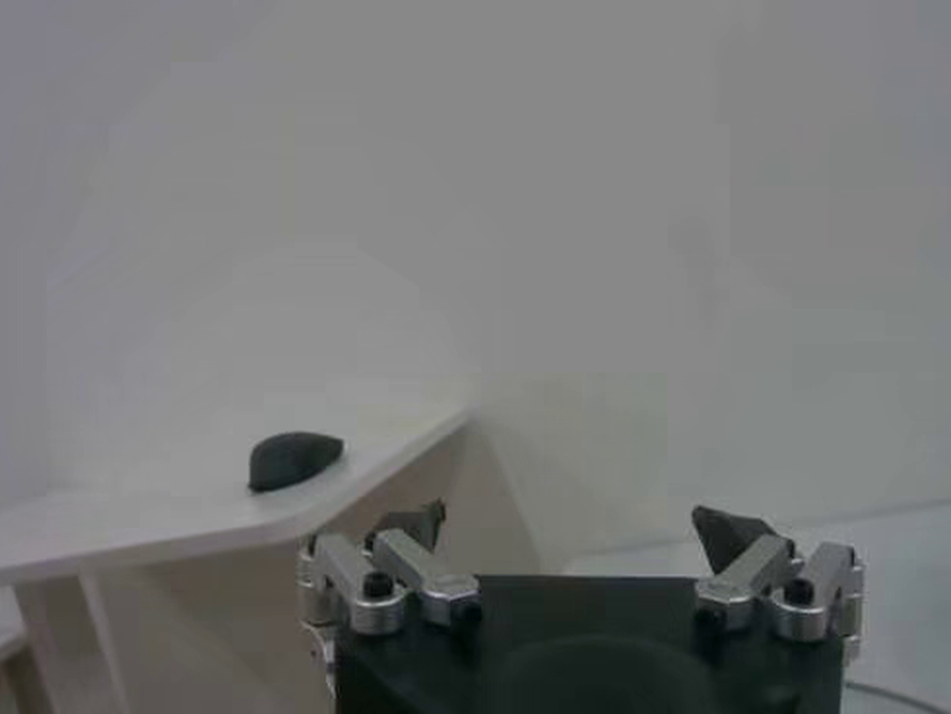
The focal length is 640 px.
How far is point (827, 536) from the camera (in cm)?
65.2
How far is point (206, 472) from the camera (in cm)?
78.2
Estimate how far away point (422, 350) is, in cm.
75.1
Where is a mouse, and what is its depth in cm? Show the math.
Position in the image: (292, 456)
Edge pixels: (252, 471), (342, 441)
Span in the image = √((342 - 252)² + (471 - 441)²) = 95 px
Actual span ≈ 8.4 cm
Depth = focal length × actual span / span in the image = 640 × 8.4 / 95 = 56.6 cm
